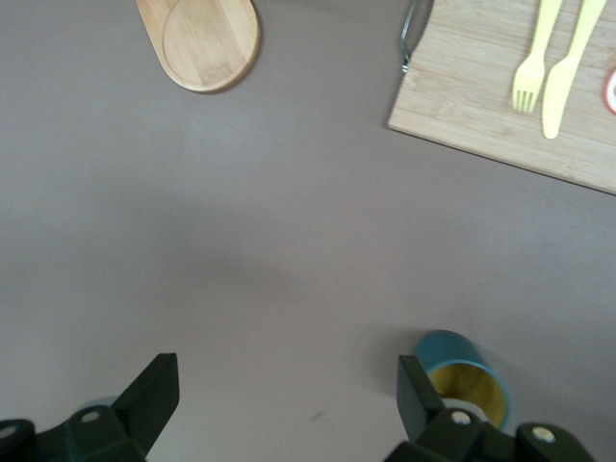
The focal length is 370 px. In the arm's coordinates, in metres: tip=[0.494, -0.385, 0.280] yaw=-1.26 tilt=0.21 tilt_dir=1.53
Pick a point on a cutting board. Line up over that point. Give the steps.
Cutting board: at (454, 95)
Where the gripper would land: (351, 282)
Gap right in the picture ~ 0.116 m
Gap up in the picture ~ 0.205 m
Picture right, in the arm's axes = (cos(yaw), sin(yaw)) = (cos(-1.26), sin(-1.26)) = (0.306, -0.952)
Picture up, in the arm's axes = (-sin(yaw), cos(yaw)) = (0.952, 0.306)
Move = gap right * picture right + gap up * picture up = 0.116 * (0.306, -0.952) + 0.205 * (0.952, 0.306) = (0.231, -0.048) m
Target = tip + move = (0.494, -0.385) + (0.231, -0.048) = (0.725, -0.433) m
Length of the move = sqrt(0.231**2 + (-0.048)**2) = 0.236 m
Lined up before moving (within 0.02 m)? 0.236 >= 0.02, so no
